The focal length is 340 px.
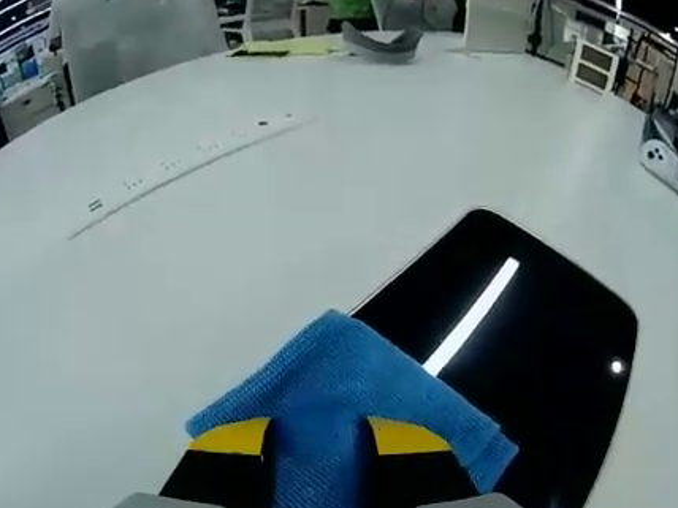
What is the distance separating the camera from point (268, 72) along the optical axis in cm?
54.9

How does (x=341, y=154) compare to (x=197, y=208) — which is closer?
(x=197, y=208)

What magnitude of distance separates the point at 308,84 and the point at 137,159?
28.8 centimetres

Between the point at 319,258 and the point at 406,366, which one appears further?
the point at 319,258

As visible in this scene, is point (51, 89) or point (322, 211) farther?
point (51, 89)

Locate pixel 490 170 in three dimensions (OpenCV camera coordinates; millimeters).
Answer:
(148, -83, 297)

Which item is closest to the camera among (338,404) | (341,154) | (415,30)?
(338,404)

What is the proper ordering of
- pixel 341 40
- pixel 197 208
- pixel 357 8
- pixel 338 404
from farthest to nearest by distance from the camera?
1. pixel 357 8
2. pixel 341 40
3. pixel 197 208
4. pixel 338 404

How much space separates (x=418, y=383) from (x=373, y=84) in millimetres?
480

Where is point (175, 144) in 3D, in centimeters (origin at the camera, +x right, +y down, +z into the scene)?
(-17.9, -12.5, 32.8)

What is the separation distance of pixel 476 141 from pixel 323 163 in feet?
0.604

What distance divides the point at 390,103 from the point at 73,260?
403 mm

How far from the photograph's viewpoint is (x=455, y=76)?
579 millimetres

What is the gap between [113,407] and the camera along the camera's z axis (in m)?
0.127

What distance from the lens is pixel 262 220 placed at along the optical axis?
23.0cm

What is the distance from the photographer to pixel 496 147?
1.106ft

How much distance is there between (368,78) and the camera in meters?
0.510

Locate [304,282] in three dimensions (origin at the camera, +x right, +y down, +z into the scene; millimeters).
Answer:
(-19, 16, 191)

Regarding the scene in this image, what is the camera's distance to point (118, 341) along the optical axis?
0.155m

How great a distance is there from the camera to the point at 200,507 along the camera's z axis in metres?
0.055

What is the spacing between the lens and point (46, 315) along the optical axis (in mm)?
161

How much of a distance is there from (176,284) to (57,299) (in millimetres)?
98

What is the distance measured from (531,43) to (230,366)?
2190mm
